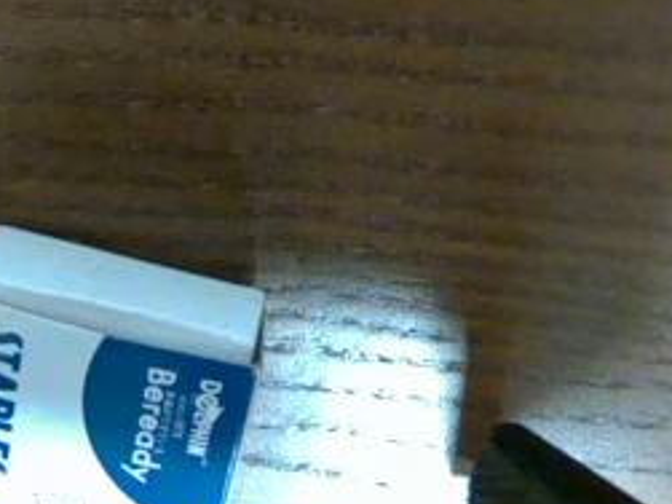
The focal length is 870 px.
please estimate depth for pixel 536,119
Answer in cm. Round it. Leave out the unit. 9
Could you estimate how far pixel 186,121 is from the camera, in cm? Round it. Leave out the unit. 9
Out of pixel 62,400 and pixel 574,387, which is closer in? pixel 62,400
Depth to pixel 526,124, please. Answer in cm. Round it. Leave out the unit. 9
how far is it pixel 186,121 to pixel 574,387
Answer in cm. Round it. Leave out the unit. 5
How far away does pixel 590,382 sit from the point where this was shot, in cm? Round it. Leave out the unit. 10
Could you estimate how far pixel 635,20 is from the camera, in cm? Round it. Leave out the unit. 9
